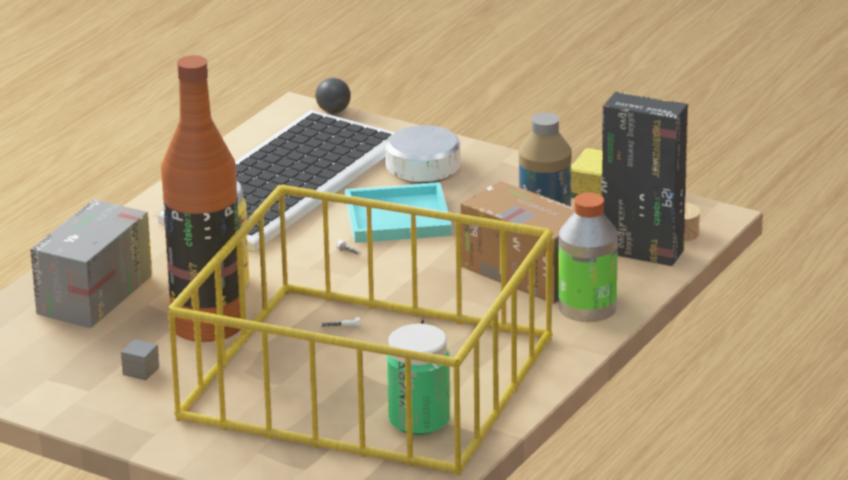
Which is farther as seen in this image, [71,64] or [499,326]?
[71,64]

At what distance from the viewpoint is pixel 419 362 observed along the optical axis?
2890mm

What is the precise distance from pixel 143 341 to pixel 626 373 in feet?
5.250

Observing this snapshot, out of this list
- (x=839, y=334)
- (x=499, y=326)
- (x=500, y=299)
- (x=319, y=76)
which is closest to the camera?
(x=500, y=299)

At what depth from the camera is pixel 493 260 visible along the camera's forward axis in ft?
10.460

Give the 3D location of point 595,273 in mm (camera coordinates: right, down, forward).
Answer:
(176, 34, 3092)

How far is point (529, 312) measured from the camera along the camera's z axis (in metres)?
3.016

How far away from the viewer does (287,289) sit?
3.177m

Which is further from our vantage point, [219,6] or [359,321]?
[219,6]

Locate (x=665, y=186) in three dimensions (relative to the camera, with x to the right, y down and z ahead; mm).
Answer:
(255, -57, 3178)

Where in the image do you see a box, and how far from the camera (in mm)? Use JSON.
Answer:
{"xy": [645, 175], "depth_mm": 3181}

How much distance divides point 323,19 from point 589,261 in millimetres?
2656

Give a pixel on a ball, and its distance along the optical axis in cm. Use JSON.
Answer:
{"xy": [333, 95], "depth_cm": 353.2}

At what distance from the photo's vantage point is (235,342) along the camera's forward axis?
3.075m

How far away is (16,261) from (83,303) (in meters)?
1.781

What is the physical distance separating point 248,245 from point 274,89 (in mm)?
2173

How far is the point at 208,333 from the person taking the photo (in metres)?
3.092

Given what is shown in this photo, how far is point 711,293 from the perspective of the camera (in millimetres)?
4739

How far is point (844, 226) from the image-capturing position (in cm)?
492.6
